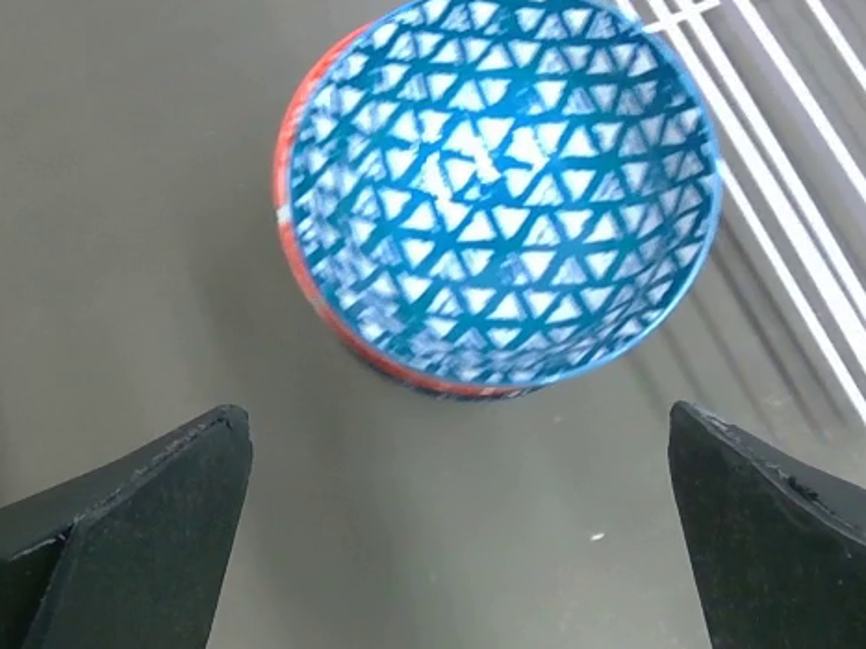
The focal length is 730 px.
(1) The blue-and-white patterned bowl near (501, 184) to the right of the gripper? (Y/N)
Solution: Y.
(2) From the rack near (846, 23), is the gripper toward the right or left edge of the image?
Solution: Left.
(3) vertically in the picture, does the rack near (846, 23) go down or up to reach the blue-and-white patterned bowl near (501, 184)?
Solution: Down.
